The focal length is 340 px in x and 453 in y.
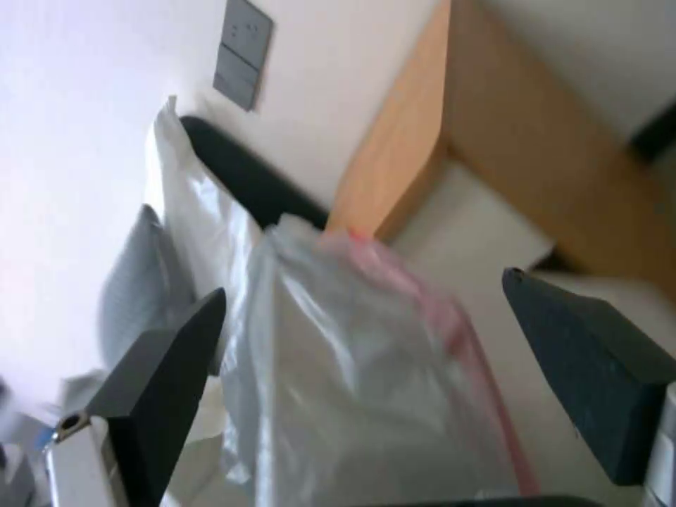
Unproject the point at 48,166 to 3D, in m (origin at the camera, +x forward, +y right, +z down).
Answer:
(1.019, -0.884, -0.205)

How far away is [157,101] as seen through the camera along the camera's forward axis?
796 millimetres

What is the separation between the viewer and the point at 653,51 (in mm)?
523

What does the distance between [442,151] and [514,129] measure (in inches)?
5.56

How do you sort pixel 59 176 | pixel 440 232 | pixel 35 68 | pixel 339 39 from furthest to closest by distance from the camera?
pixel 59 176 → pixel 35 68 → pixel 339 39 → pixel 440 232

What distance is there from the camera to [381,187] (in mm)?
422

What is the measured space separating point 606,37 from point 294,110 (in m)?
0.55

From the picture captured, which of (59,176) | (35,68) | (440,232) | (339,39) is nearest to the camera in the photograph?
(440,232)

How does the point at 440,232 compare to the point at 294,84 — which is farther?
the point at 294,84

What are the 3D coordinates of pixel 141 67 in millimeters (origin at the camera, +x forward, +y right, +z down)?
(752, -443, -316)

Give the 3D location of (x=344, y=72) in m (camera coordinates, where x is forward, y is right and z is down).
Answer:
(0.649, 0.009, -0.264)

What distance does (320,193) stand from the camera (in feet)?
2.76

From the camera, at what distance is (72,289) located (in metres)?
1.34

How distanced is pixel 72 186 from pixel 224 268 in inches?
26.69

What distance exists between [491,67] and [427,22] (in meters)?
0.16

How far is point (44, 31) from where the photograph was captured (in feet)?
2.47

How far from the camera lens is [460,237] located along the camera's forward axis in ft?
1.26

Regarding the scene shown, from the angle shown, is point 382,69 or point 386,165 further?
point 382,69

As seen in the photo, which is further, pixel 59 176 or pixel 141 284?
pixel 59 176

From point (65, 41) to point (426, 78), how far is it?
0.83m

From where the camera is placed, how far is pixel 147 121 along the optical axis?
834 mm

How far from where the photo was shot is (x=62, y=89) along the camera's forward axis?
0.84 metres

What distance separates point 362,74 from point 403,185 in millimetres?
358
